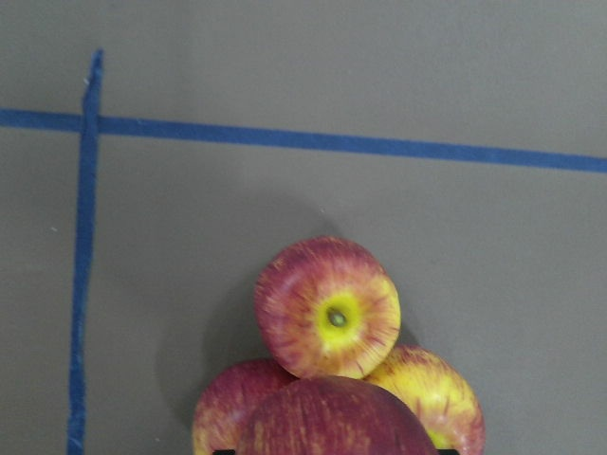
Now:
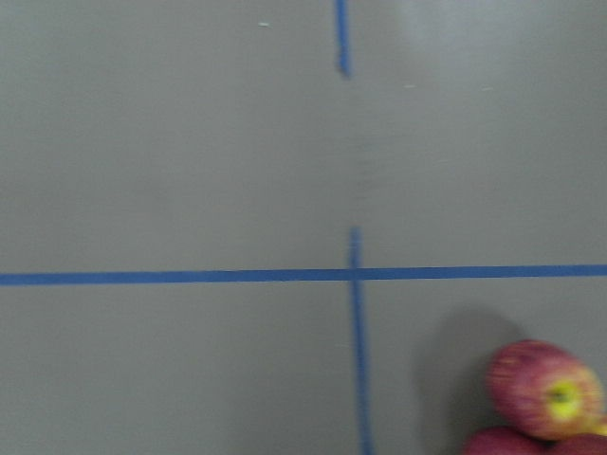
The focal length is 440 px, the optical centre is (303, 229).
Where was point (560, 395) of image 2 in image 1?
[334, 316]
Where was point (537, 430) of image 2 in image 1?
[292, 366]
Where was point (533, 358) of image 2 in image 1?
[307, 259]
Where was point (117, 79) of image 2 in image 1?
out of view
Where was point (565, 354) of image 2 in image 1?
[358, 257]
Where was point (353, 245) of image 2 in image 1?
[90, 79]
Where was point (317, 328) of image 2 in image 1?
[22, 198]
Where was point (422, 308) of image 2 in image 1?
[188, 185]
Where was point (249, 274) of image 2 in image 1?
out of view
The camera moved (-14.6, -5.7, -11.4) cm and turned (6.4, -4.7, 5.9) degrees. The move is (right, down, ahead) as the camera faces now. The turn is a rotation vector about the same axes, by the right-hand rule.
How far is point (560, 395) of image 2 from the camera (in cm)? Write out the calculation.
In image 1: (334, 316)
Lens distortion: small
Without the rotation = (334, 316) rotated by (-6.4, 4.7, -5.9) degrees = (384, 364)
Parallax in x = 384 - 560 = -176 px
Pixels from centre = 384 - 303 = 81 px
Depth = (focal length * move right - pixels from centre * move ahead) / parallax = (440 * (-14.6) - 81 * (-11.4)) / (-176) = (-6424 - (-923.4)) / (-176) = -5500.6 / (-176) = 31.3 cm
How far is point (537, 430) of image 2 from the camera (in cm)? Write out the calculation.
In image 1: (292, 366)
Lens distortion: small
Without the rotation = (292, 366) rotated by (-6.4, 4.7, -5.9) degrees = (346, 421)
Parallax in x = 346 - 537 = -191 px
Pixels from centre = 346 - 303 = 43 px
Depth = (focal length * move right - pixels from centre * move ahead) / parallax = (440 * (-14.6) - 43 * (-11.4)) / (-191) = (-6424 - (-490.2)) / (-191) = -5933.8 / (-191) = 31.1 cm
